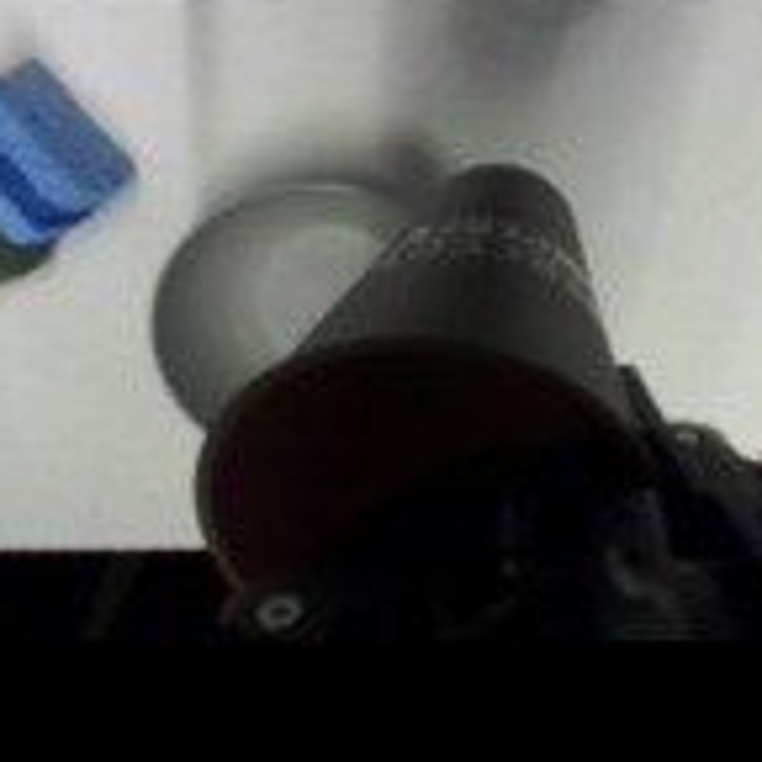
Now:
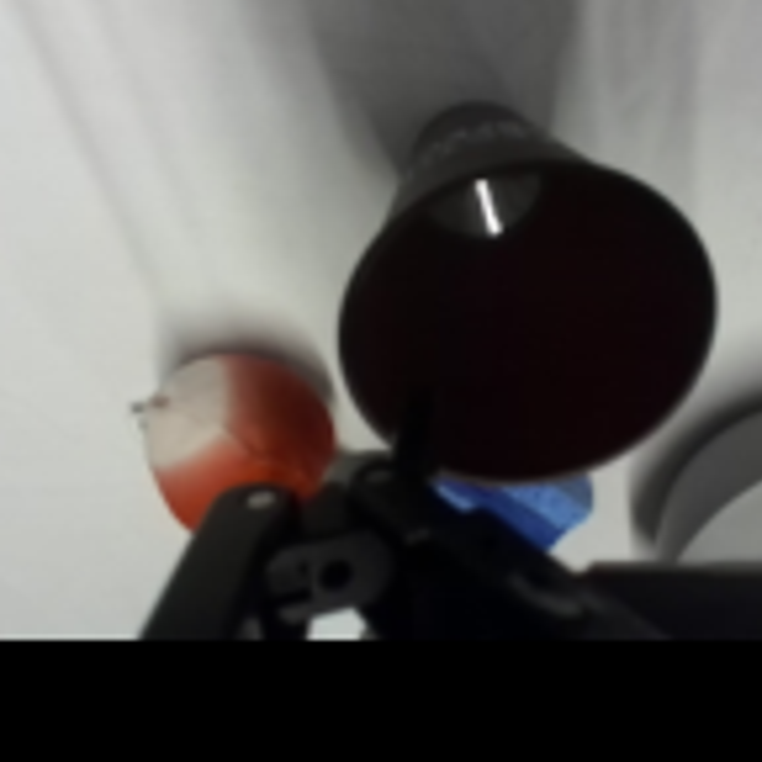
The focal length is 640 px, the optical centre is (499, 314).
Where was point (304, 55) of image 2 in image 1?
out of view
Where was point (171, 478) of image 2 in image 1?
out of view
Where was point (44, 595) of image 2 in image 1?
out of view
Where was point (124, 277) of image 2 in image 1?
out of view
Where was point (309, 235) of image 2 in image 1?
out of view
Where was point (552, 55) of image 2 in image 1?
out of view
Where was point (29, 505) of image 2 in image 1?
out of view
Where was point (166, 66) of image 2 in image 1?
out of view
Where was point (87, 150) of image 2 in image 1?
out of view
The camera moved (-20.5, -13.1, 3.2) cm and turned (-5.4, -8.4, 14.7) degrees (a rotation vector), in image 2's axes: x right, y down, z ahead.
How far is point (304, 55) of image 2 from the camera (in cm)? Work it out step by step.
In image 1: out of view, so can't triangulate
Depth ≈ 23.8 cm
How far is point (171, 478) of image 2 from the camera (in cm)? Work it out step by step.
In image 1: out of view, so can't triangulate
Depth ≈ 25.2 cm
